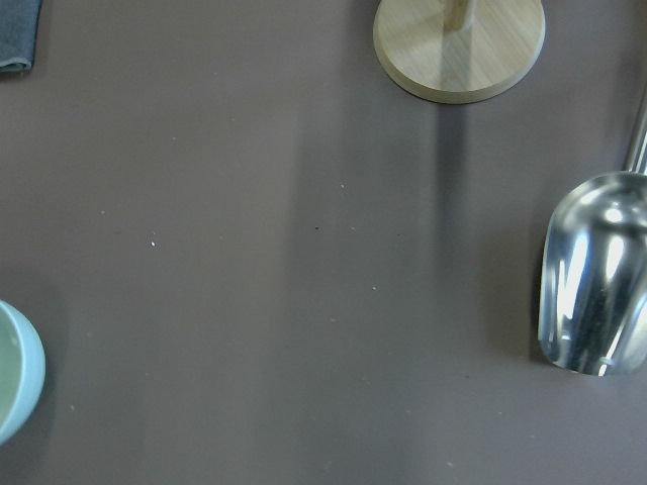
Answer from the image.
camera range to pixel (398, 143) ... 41 centimeters
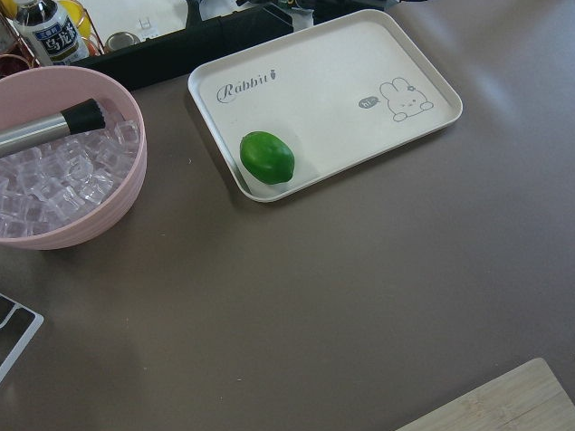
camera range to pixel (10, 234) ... 39 centimeters
